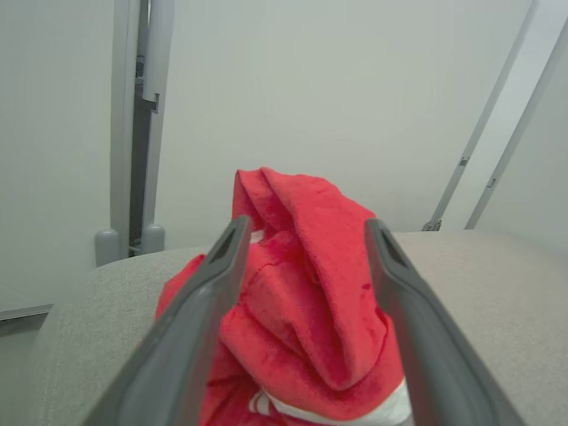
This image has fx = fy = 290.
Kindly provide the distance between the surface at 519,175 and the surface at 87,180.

Estimated: 1.21 m.

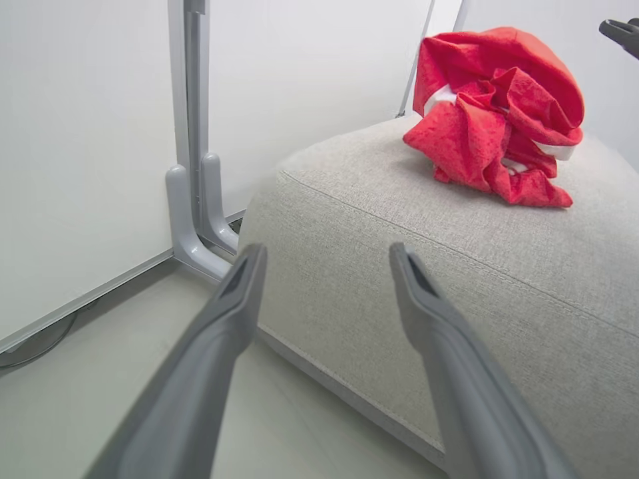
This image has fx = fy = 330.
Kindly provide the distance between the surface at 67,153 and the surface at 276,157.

Estimated: 0.45 m.

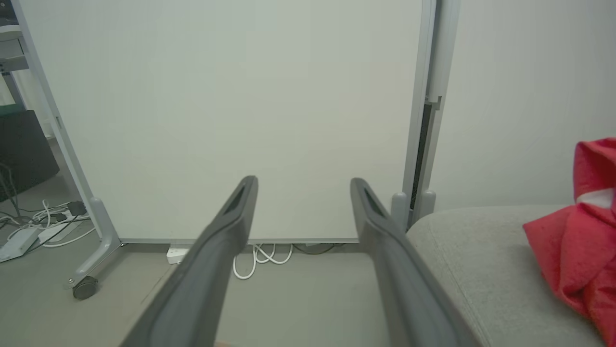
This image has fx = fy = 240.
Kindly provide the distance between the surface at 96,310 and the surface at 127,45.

Estimated: 0.72 m.

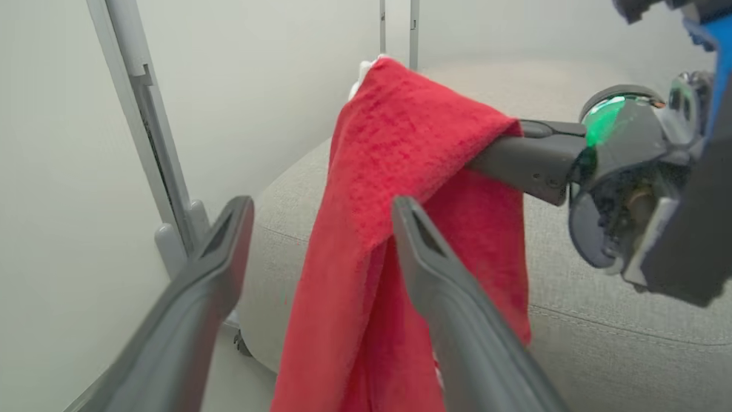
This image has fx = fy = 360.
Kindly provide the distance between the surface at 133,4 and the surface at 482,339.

Estimated: 0.64 m.

